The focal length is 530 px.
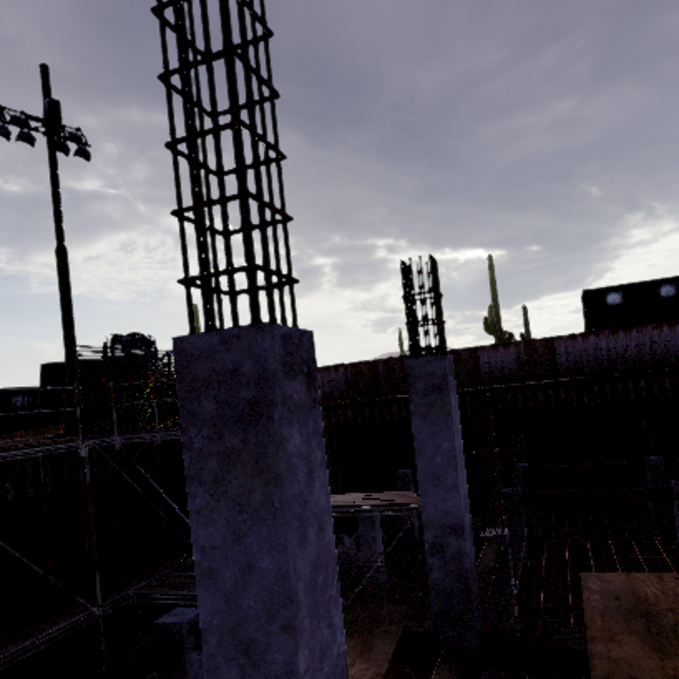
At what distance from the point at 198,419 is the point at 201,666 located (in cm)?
832

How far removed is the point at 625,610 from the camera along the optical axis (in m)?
7.47

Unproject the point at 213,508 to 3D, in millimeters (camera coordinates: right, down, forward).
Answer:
(-694, 958, 2927)

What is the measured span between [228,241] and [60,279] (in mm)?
15823

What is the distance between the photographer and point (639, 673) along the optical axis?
5832 mm

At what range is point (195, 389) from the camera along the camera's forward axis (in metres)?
3.02

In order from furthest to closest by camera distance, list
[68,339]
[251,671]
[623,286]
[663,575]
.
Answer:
1. [623,286]
2. [68,339]
3. [663,575]
4. [251,671]

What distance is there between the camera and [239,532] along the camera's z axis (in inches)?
112

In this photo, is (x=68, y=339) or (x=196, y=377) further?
(x=68, y=339)

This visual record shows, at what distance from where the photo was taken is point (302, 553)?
288cm

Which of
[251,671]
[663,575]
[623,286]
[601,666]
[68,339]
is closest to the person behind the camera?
[251,671]

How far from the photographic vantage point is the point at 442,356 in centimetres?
750

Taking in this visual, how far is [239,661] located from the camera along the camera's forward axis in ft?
9.20

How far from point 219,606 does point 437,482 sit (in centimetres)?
501

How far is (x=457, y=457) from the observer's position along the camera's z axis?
24.2ft

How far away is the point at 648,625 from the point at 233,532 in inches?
278

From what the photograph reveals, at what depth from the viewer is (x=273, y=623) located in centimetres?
274

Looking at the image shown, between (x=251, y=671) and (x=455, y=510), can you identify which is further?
(x=455, y=510)

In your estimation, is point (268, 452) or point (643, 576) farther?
point (643, 576)

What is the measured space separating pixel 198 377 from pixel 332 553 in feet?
4.46

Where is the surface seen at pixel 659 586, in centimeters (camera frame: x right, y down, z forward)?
(528, 411, 812)

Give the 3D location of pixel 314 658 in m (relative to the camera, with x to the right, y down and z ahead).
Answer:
(-0.14, 1.78, 2.82)

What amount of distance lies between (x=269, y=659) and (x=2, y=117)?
1943cm
